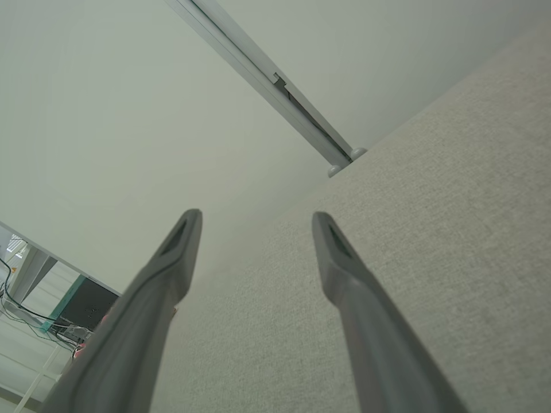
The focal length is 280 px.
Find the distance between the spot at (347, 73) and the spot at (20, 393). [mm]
3280 millimeters
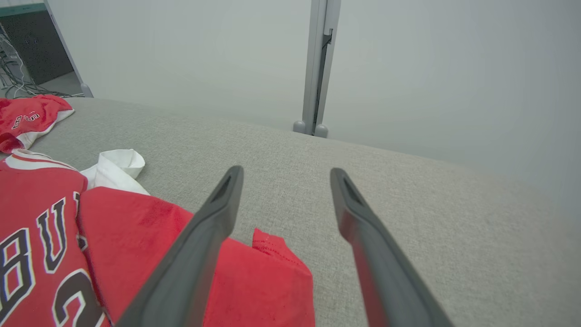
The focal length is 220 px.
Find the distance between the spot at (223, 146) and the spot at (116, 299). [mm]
231 millimeters
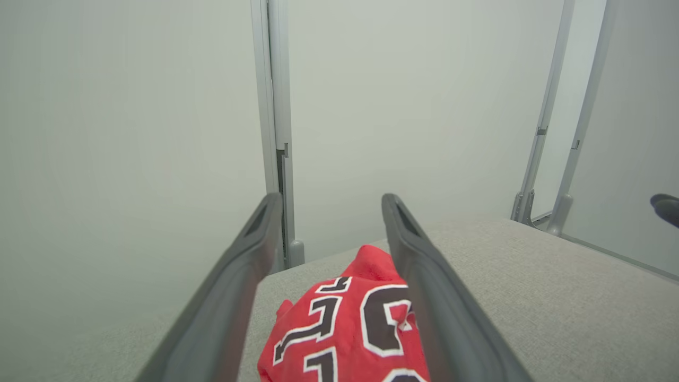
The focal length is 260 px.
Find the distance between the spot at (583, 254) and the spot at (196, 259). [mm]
680 millimeters
